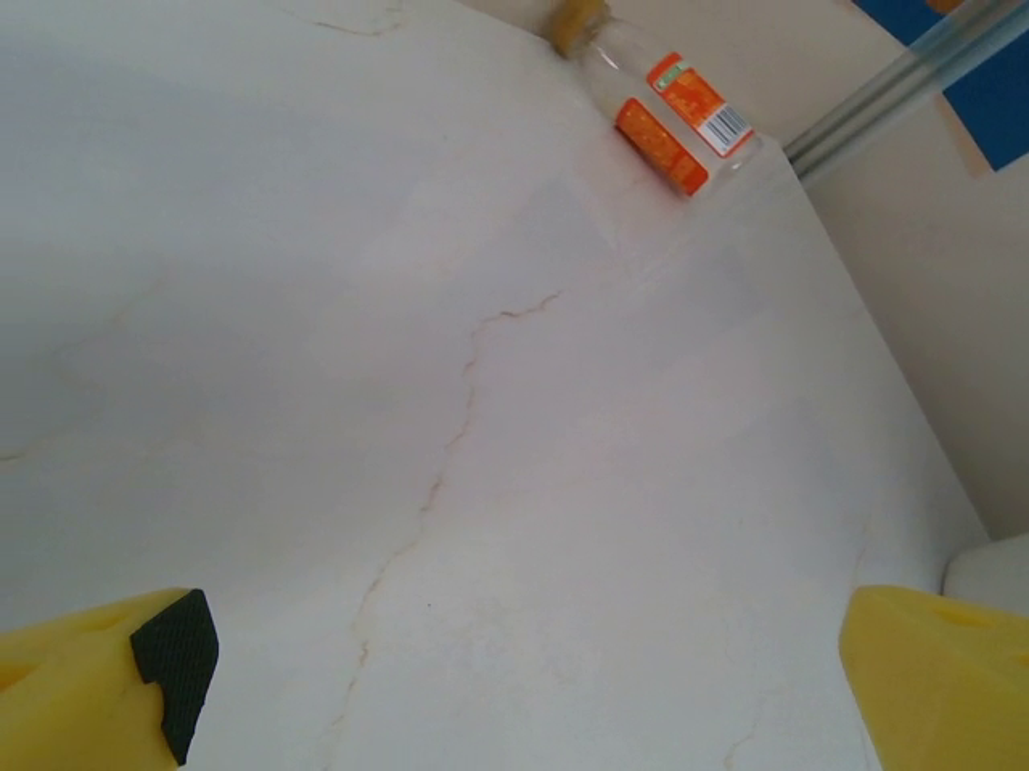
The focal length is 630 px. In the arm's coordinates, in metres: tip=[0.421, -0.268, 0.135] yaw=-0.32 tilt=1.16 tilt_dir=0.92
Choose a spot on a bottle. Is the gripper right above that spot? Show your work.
Bottle: pixel (640, 84)
Where the gripper would land: (277, 708)
Offset right in the image ≈ 0.143 m
Offset up in the image ≈ 0.369 m
Image right, in the arm's axes = (cos(yaw), sin(yaw)) = (cos(-0.32), sin(-0.32)) = (0.949, -0.315)
Image up, in the arm's axes = (-sin(yaw), cos(yaw)) = (0.315, 0.949)
Move = offset right × image right + offset up × image up = 0.143 × (0.949, -0.315) + 0.369 × (0.315, 0.949) = (0.252, 0.305) m
New position = tip + move = (0.421, -0.268) + (0.252, 0.305) = (0.673, 0.037) m
Length of the move = √(0.252² + 0.305²) = 0.396 m
Lined up (within 0.02 m)? 0.396 ≥ 0.02, so no
